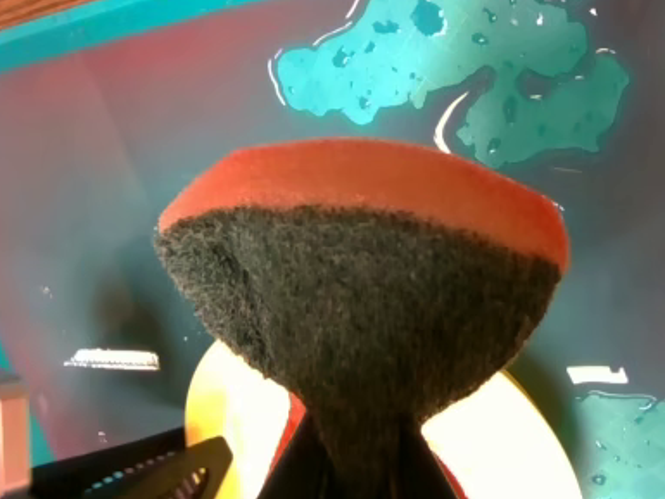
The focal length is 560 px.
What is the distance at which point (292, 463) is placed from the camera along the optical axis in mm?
72

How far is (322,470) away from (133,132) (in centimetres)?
21.8

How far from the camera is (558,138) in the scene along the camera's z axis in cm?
18.6

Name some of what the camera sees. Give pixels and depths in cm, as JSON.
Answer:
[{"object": "orange scouring sponge", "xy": [361, 289], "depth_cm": 7.3}]

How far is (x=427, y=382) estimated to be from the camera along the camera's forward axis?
7.7 cm

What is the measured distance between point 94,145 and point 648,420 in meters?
0.269

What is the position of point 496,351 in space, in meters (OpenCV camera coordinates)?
(0.023, 0.014, 0.078)

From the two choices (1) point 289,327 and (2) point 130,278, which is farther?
(2) point 130,278

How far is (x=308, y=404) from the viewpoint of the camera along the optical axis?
0.080 meters

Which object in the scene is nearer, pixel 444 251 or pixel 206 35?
pixel 444 251

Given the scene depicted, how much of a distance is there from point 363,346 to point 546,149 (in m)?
0.142

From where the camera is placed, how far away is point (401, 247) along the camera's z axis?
7.1 centimetres

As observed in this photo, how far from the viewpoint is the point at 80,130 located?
0.880 feet

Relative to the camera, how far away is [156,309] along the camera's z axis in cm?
29.7

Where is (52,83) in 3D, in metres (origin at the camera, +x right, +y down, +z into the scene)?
(-0.131, -0.078, 0.263)

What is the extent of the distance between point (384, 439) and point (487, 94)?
14.5 cm

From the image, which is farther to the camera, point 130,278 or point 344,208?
point 130,278

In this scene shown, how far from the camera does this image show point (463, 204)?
0.074 metres
